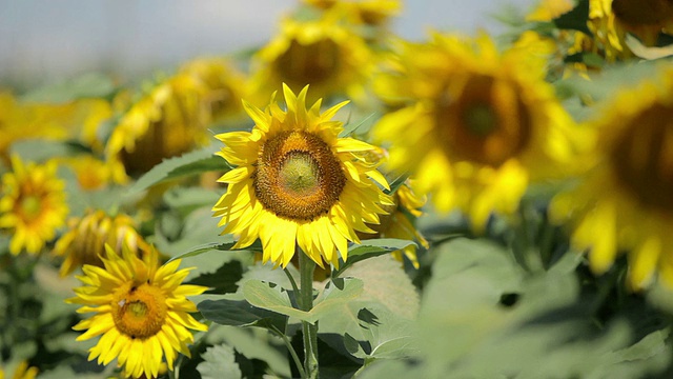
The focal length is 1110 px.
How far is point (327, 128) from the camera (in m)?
1.083
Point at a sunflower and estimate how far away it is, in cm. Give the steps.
Location: (472, 123)
Opposite edges: (390, 73), (563, 174)
Apparent span = √((563 − 390)² + (174 − 73)²) = 200 px
Actual span ≈ 15.9 cm
Depth = focal length × actual span ÷ apparent span = 1110 × 15.9 ÷ 200 = 88.2 cm
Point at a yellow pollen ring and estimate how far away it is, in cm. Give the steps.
Location: (298, 176)
Opposite edges: (264, 143), (330, 207)
Apparent span = √((330 − 264)² + (207 − 143)²) = 92 px
Actual span ≈ 9.2 cm
Depth = focal length × actual span ÷ apparent span = 1110 × 9.2 ÷ 92 = 111.0 cm
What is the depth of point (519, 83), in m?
0.863
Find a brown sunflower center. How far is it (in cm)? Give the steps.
Location: (484, 121)
Opposite edges: (436, 119), (530, 123)
Apparent span = √((530 − 436)² + (123 − 119)²) = 94 px
Actual span ≈ 7.5 cm
Depth = focal length × actual span ÷ apparent span = 1110 × 7.5 ÷ 94 = 88.6 cm
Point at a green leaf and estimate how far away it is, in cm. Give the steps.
Location: (181, 167)
Opposite edges: (128, 188), (222, 158)
Apparent span = √((222 − 128)² + (188 − 158)²) = 99 px
Actual span ≈ 11.0 cm
Depth = focal length × actual span ÷ apparent span = 1110 × 11.0 ÷ 99 = 123.3 cm
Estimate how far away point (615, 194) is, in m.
0.830
